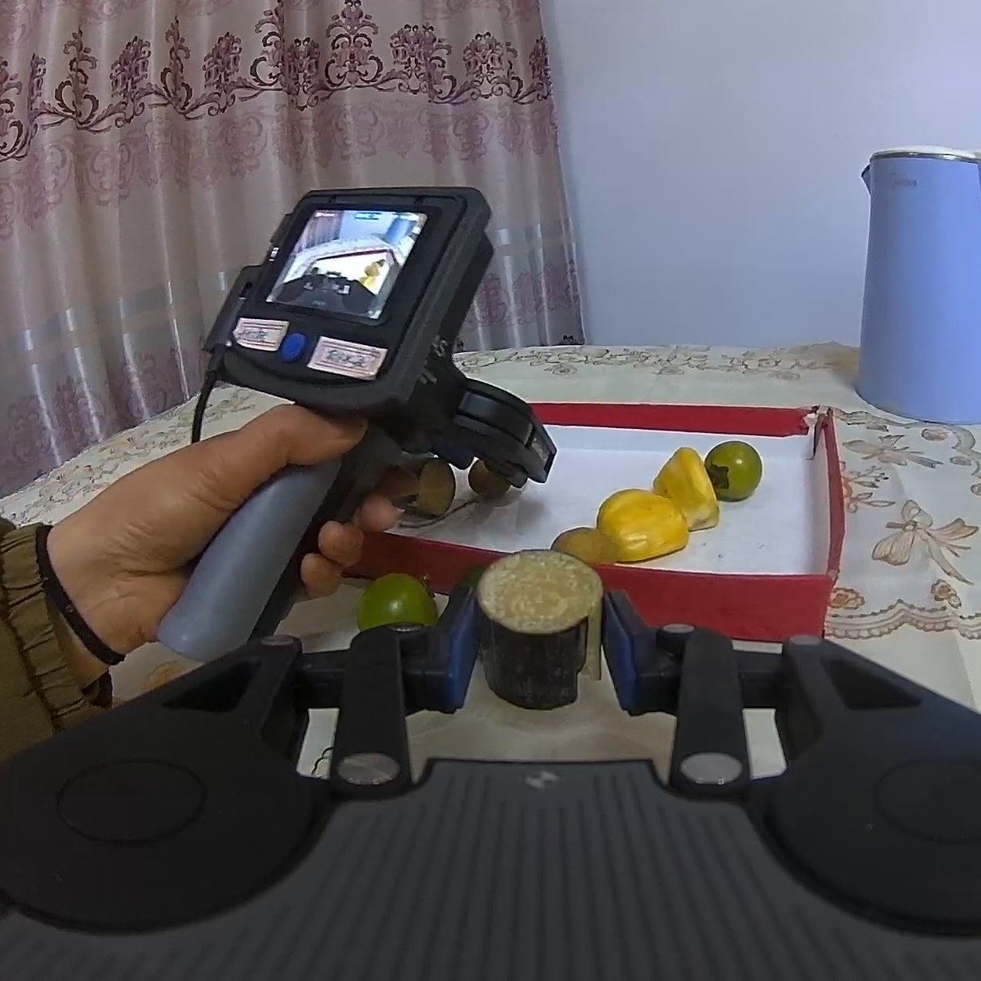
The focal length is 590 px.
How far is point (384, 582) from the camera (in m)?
0.24
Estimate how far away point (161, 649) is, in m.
0.24
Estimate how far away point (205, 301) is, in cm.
95.3
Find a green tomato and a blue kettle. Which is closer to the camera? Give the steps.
Green tomato: at (734, 466), depth ≈ 31.6 cm
Blue kettle: at (939, 331), depth ≈ 39.0 cm
Depths: 31.6 < 39.0
Closer to the camera: green tomato
